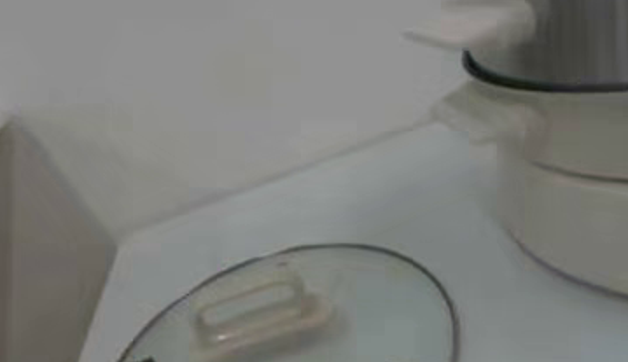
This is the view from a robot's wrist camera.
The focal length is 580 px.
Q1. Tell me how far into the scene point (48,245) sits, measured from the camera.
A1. 72.7 cm

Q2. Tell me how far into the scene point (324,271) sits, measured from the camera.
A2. 51.1 cm

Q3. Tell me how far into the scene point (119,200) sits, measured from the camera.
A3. 71.9 cm

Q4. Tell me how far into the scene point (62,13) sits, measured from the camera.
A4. 63.4 cm

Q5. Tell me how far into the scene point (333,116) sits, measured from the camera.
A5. 71.6 cm

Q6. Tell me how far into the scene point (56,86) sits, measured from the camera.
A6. 66.1 cm

